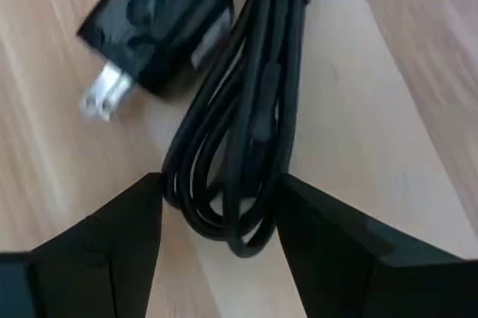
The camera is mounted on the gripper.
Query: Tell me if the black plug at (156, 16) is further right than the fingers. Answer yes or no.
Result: no
